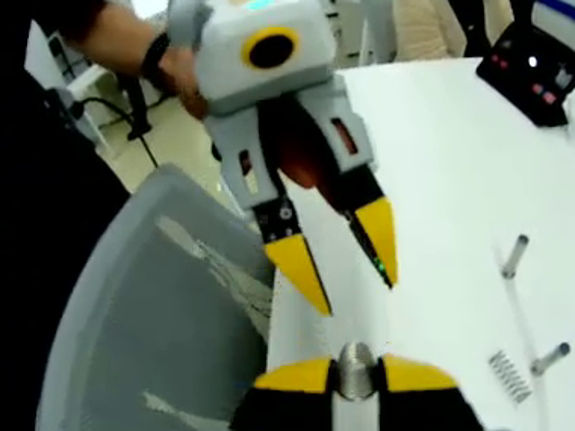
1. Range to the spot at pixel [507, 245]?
Around 272 mm
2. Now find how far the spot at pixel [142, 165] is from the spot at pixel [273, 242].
Around 2533 mm
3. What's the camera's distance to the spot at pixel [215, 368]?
Around 295 mm
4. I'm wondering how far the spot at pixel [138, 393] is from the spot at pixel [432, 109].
Around 552 mm
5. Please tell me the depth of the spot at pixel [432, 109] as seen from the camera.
Around 466 mm
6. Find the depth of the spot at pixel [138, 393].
Around 223 mm
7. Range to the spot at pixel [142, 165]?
Around 2370 mm
